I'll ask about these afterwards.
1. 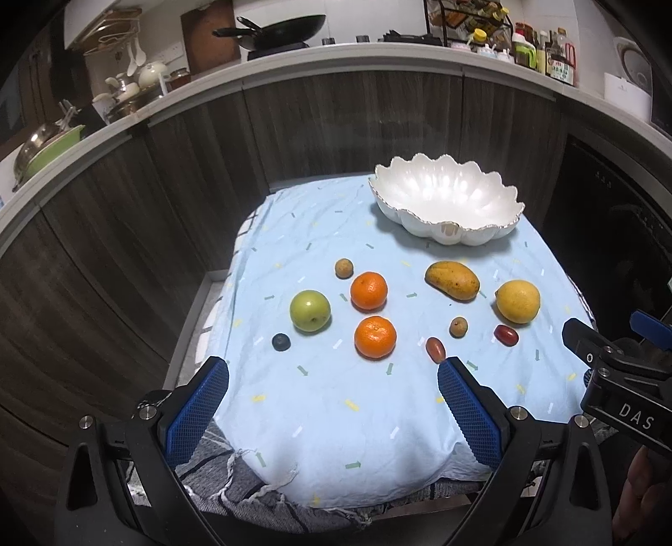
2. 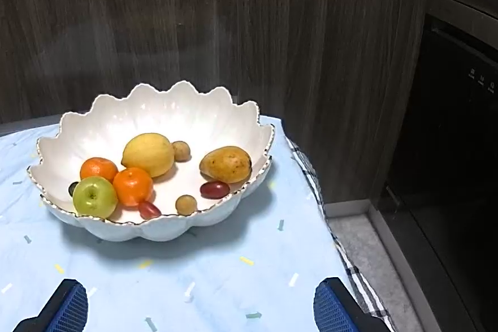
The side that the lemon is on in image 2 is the left.
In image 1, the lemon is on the right.
